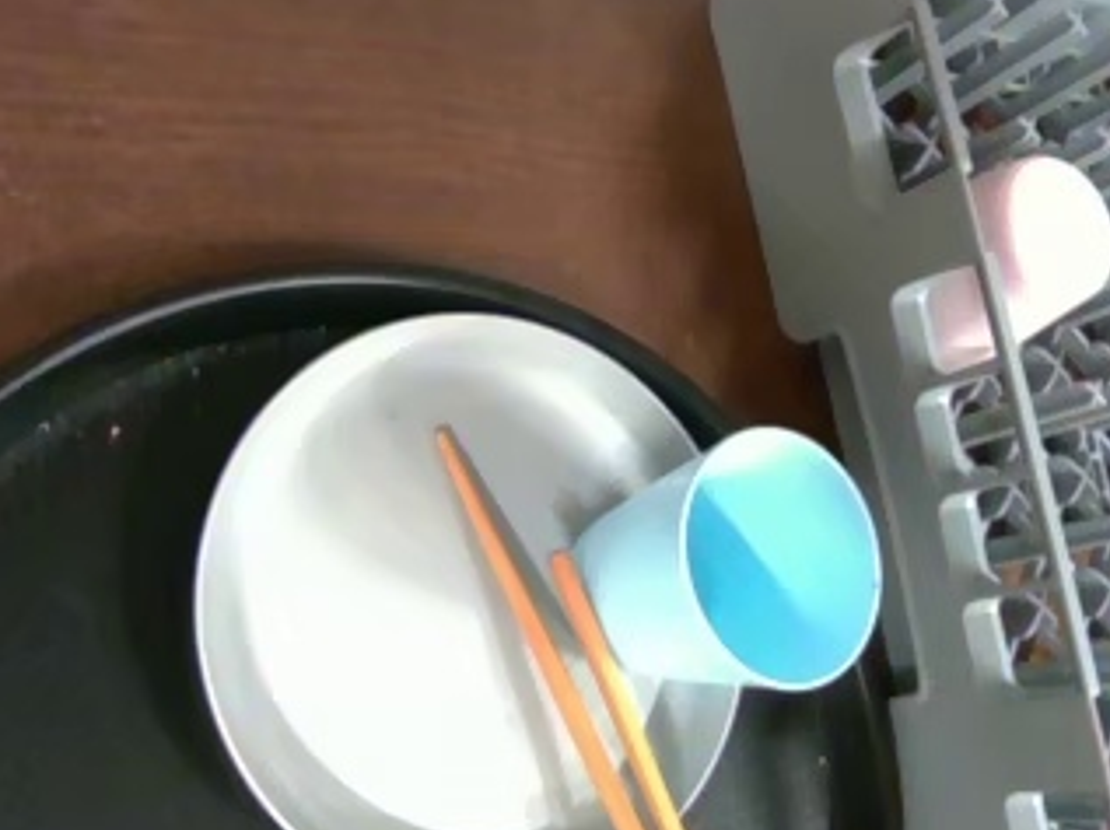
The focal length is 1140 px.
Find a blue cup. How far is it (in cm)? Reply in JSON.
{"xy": [730, 562], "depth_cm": 37.2}
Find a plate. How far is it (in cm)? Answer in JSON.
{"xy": [404, 758], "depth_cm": 34.8}
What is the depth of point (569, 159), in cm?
43.7
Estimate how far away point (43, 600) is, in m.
0.304
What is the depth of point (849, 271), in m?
0.447
